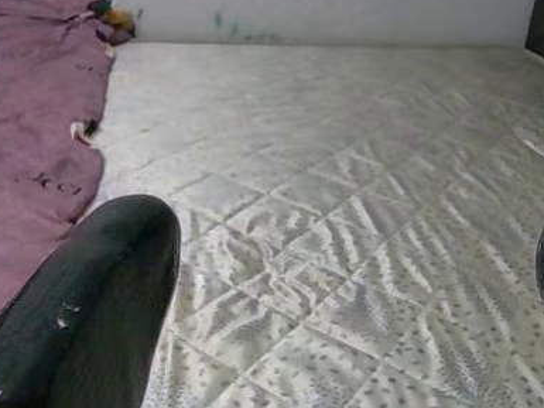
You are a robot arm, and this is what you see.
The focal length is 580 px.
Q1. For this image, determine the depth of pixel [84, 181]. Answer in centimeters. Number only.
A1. 79.8

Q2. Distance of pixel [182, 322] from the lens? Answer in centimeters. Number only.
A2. 59.6

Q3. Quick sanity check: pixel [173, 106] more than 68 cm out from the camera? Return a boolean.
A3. true

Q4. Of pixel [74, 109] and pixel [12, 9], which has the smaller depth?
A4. pixel [74, 109]

